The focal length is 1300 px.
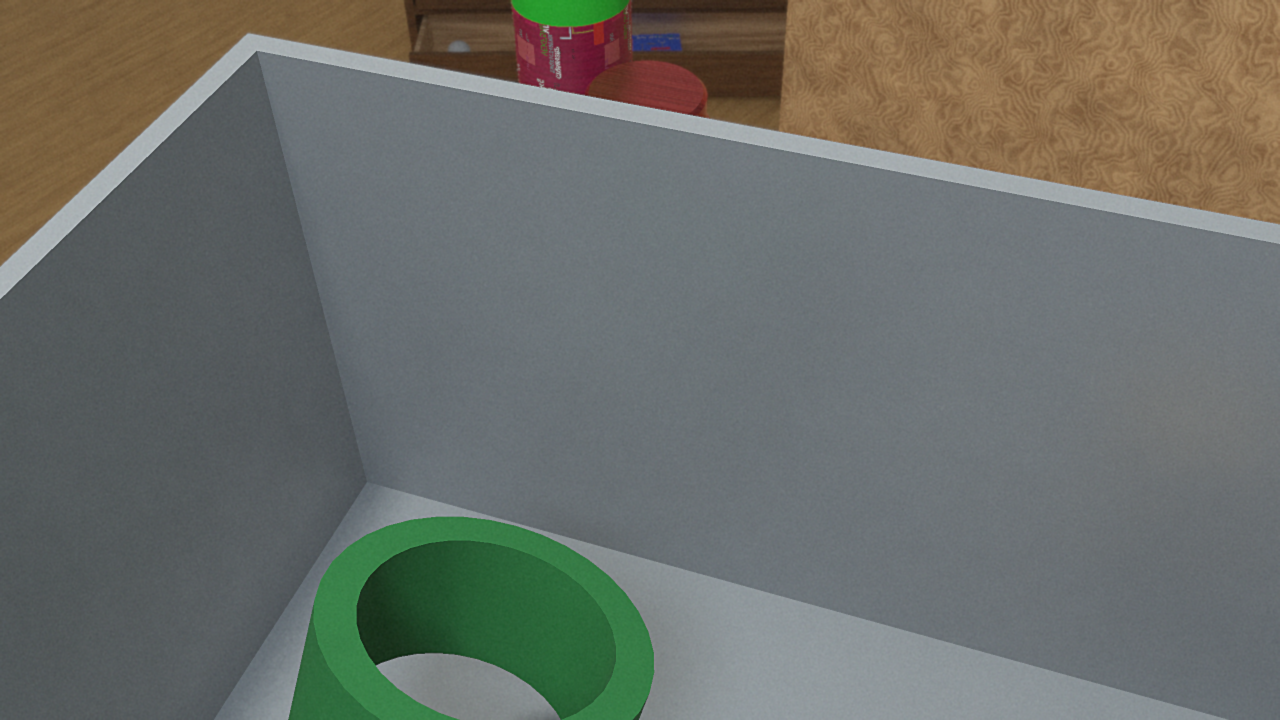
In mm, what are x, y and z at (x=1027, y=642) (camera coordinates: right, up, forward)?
(147, -107, 495)

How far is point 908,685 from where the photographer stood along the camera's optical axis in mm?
498

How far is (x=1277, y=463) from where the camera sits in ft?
1.296

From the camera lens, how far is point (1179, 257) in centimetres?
35.8

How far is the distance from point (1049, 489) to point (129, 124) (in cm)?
202.5

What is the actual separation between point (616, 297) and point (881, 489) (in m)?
0.117

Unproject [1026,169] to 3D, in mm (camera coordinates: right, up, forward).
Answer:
(262, 129, 881)

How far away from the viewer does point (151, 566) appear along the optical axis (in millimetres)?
430

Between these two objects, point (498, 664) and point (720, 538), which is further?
point (720, 538)

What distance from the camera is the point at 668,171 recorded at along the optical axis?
398 millimetres

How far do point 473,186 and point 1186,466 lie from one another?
0.245 metres

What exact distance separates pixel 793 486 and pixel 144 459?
0.224 meters

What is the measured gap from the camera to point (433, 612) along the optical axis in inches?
16.40

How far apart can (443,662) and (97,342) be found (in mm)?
197

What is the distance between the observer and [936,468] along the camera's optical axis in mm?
447

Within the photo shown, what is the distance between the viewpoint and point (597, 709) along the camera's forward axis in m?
0.358

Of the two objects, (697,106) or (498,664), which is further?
(697,106)

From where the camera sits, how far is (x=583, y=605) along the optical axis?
0.402 m

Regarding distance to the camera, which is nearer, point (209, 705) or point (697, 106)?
point (209, 705)

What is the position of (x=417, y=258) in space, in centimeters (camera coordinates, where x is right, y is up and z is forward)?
(-7.9, 3.6, 46.3)

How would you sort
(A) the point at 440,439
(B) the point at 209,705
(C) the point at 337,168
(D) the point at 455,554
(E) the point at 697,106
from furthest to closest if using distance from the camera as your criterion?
1. (E) the point at 697,106
2. (A) the point at 440,439
3. (B) the point at 209,705
4. (C) the point at 337,168
5. (D) the point at 455,554

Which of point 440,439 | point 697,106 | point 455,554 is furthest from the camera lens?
point 697,106

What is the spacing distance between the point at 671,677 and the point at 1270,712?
0.720 ft
